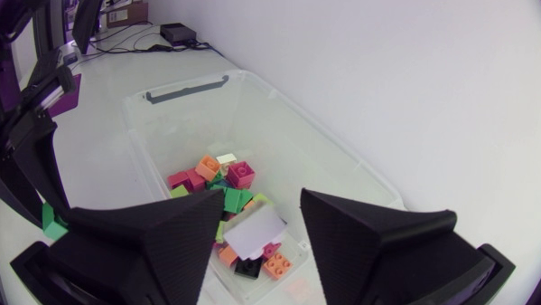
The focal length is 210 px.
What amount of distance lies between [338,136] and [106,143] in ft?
1.821

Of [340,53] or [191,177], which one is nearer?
[191,177]

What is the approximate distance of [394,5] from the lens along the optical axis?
277 millimetres

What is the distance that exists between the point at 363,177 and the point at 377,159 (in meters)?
0.297

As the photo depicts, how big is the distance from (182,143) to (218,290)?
0.219 metres

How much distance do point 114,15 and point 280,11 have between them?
1881 millimetres

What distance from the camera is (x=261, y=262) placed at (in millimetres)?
254

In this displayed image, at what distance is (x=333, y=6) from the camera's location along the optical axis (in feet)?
1.228

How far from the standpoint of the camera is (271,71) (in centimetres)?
60.5

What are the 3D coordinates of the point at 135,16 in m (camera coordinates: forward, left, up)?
(1.353, 1.315, 1.302)

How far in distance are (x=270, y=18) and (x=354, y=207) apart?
2.007ft

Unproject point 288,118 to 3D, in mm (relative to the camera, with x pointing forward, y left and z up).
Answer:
(255, -23, 43)

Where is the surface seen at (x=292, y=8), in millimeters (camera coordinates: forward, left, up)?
(455, -61, 386)

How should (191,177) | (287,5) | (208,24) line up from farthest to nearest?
(208,24) > (287,5) > (191,177)

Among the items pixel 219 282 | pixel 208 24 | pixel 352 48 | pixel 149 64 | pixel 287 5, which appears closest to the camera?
pixel 219 282

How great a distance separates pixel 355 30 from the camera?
0.369 metres

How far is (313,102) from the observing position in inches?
21.11

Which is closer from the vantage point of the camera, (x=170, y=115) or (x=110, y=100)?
(x=170, y=115)

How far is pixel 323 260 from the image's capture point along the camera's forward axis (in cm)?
8.5

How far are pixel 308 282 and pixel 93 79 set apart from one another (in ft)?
2.654

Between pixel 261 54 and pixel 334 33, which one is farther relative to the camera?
pixel 261 54

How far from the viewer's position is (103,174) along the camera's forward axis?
0.938 ft

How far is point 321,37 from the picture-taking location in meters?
0.437
